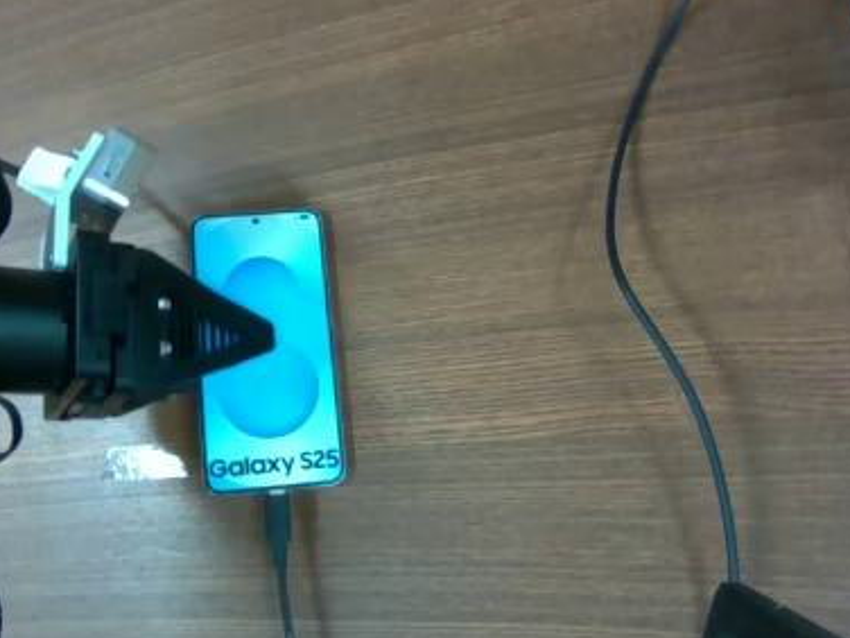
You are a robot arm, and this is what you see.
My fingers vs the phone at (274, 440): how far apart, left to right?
For the phone at (274, 440): 1.5 in to the left.
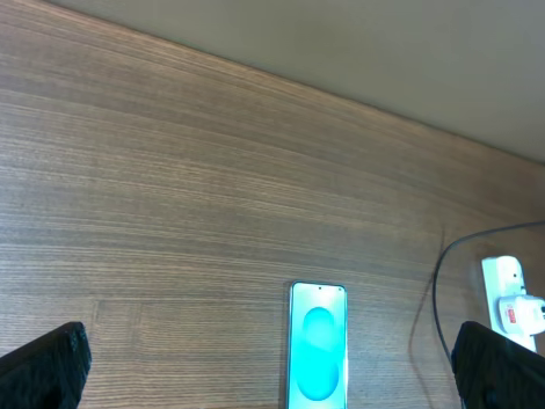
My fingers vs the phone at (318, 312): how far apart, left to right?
For the phone at (318, 312): 1.9 in to the right.
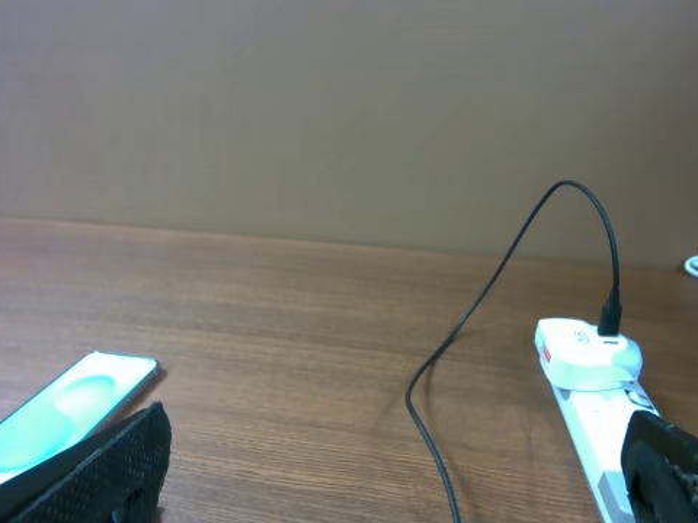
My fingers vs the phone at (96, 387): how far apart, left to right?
For the phone at (96, 387): 9.2 in to the left.
